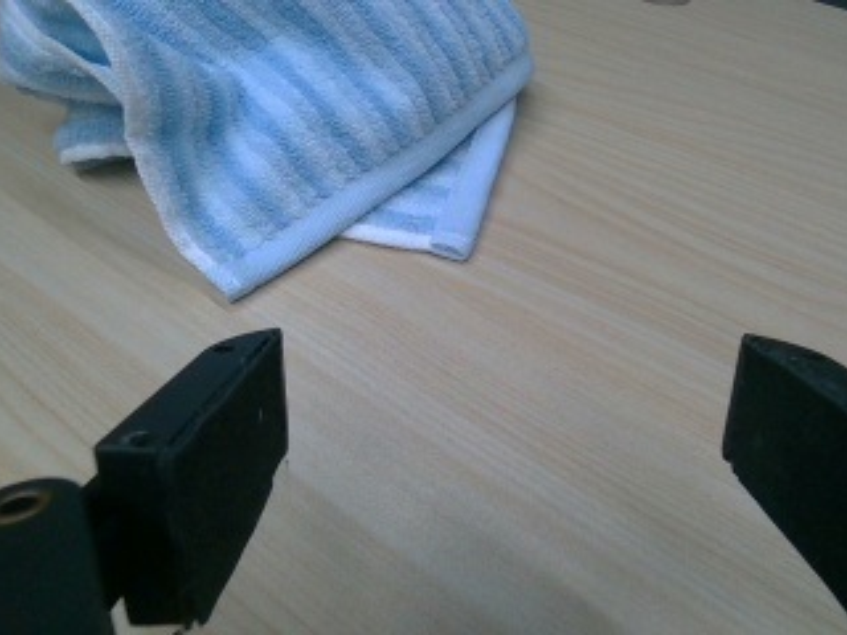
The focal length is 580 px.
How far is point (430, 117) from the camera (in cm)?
21.2
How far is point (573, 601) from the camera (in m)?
0.125
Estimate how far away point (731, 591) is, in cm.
12.9
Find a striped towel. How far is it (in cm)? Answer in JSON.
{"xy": [308, 115], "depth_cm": 19.1}
